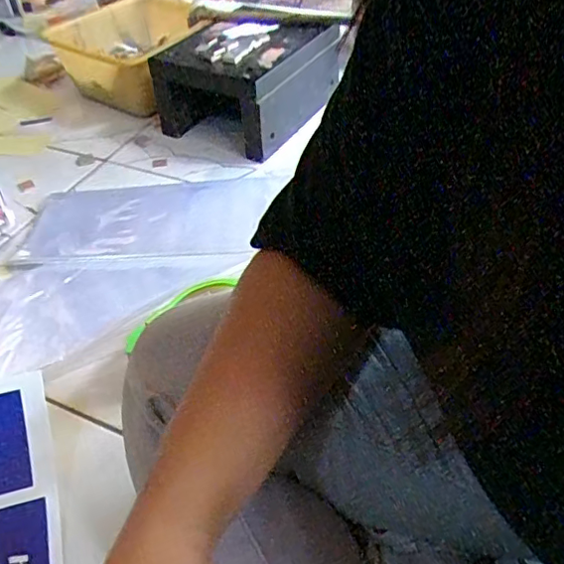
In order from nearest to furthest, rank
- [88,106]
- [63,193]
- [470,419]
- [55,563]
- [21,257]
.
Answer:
[470,419] → [55,563] → [21,257] → [63,193] → [88,106]

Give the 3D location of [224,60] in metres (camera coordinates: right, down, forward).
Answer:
(-0.090, -0.349, 0.870)

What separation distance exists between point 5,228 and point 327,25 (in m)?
0.633

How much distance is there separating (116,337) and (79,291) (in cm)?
9.5

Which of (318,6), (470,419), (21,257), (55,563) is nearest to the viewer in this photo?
(470,419)

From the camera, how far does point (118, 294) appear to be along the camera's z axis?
26.90 inches

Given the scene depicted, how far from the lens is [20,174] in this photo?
2.872 feet

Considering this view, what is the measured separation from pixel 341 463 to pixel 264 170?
0.575m

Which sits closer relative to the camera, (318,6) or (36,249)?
(36,249)

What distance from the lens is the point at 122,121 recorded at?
39.41 inches

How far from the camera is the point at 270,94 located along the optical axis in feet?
2.770

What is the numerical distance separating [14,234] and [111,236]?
5.89 inches

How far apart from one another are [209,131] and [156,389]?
2.152ft

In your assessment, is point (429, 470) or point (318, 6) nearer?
point (429, 470)

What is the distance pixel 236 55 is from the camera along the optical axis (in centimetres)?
88.2

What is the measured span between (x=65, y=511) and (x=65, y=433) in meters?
0.074

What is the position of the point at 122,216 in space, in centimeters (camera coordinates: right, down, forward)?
(-22.5, -9.2, 78.1)

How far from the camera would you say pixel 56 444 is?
0.527 metres

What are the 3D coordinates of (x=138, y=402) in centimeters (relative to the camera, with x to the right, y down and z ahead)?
(-9.2, 7.7, 35.3)

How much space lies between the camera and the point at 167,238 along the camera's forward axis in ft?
2.441

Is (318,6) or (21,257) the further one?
(318,6)

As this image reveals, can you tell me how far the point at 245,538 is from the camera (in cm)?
32.4

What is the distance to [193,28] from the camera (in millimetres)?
979
